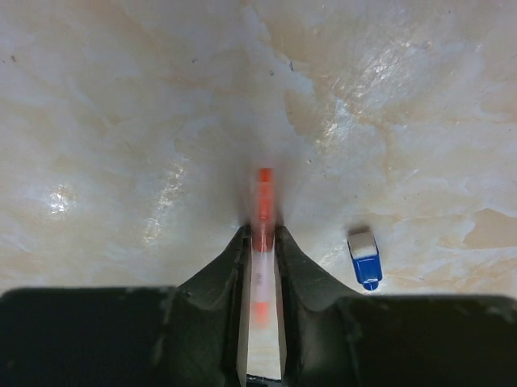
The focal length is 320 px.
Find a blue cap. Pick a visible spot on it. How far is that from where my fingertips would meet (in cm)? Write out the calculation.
Where the fingertips would meet: pixel (264, 234), depth ≈ 14.9 cm
Blue cap: pixel (368, 273), depth ≈ 15.3 cm
Forward = object depth - fingertip depth = 15.3 - 14.9 = 0.4 cm
Right of the fingertips ≈ 5.1 cm
Down from the fingertips ≈ 2.0 cm
Straight-line distance = sqrt(forward^2 + right^2 + down^2) = sqrt(0.4^2 + 5.1^2 + 2.0^2) = 5.5 cm
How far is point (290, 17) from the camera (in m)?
0.086
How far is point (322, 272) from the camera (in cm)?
9.1
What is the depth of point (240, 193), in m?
0.132
